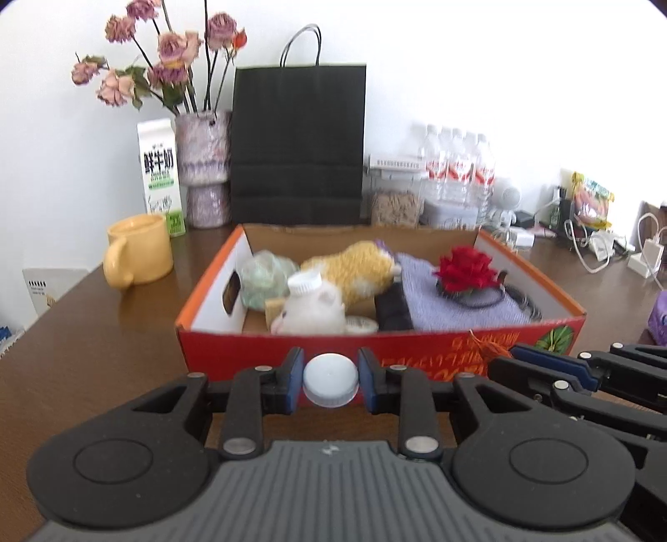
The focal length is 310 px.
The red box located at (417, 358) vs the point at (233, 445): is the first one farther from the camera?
yep
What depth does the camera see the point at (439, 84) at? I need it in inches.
The point at (439, 84) sits about 22 inches away.
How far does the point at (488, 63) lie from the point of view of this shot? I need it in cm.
Somewhere near 54 centimetres.
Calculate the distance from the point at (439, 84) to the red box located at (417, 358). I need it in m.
0.64 metres
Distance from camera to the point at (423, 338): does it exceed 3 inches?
yep
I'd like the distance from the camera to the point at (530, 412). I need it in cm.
I'd estimate 6 centimetres.
